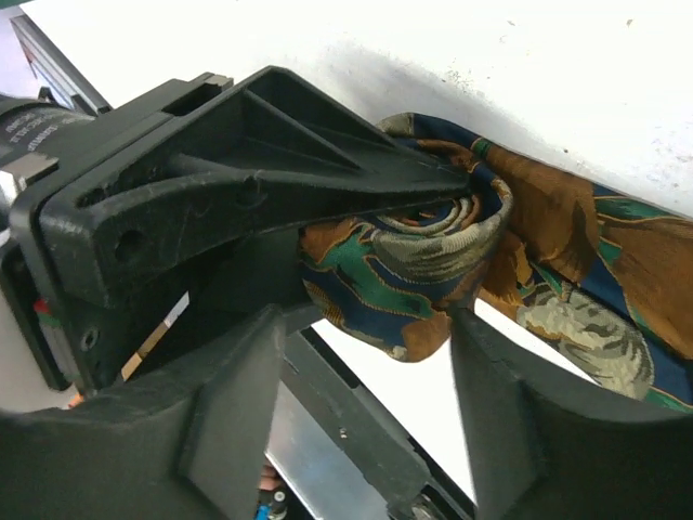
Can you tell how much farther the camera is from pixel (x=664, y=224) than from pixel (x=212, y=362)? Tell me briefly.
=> by 2.5cm
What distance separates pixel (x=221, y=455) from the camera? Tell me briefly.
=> Its depth is about 8.8cm.
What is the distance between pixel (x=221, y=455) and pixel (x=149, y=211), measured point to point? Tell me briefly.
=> The distance is about 5.2cm.
